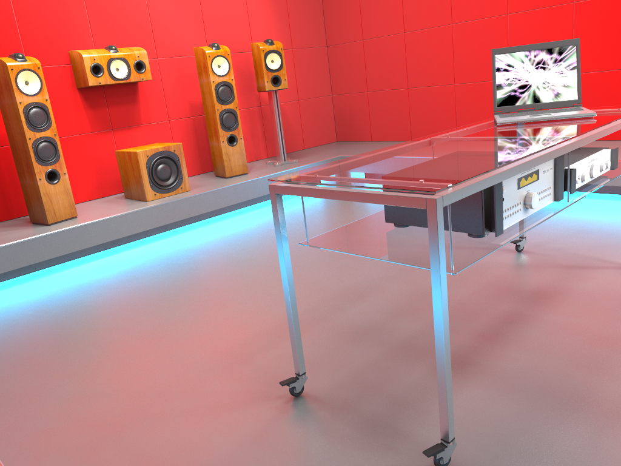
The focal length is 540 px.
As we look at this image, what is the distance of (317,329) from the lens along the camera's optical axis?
6.94ft

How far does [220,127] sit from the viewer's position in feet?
14.0

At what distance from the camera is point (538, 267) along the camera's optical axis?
97.0 inches

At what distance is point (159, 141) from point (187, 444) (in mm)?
3374

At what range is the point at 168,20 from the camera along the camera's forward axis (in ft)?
14.5

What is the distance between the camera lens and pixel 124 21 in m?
4.15

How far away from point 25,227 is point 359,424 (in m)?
2.83

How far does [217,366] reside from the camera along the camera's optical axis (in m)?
1.93

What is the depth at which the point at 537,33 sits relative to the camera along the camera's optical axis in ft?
13.6

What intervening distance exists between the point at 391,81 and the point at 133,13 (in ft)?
7.90

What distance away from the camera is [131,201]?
12.8 ft

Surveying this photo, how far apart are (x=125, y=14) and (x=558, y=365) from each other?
12.9 ft

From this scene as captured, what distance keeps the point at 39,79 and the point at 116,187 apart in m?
1.14

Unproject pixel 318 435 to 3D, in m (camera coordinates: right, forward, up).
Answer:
(0.02, 1.49, -0.56)

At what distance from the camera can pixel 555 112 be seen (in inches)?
82.3

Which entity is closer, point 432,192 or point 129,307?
point 432,192

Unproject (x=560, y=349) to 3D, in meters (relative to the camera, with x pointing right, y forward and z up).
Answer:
(0.82, 1.77, -0.38)

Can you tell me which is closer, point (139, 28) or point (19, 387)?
point (19, 387)

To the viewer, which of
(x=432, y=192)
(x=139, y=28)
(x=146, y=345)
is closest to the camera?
(x=432, y=192)

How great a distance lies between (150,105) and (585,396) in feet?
12.6

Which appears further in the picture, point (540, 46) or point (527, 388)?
point (540, 46)

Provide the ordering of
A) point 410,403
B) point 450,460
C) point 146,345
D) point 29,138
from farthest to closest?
point 29,138 → point 146,345 → point 410,403 → point 450,460

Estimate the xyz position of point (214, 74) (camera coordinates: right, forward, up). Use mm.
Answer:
(-745, 4170, 1225)
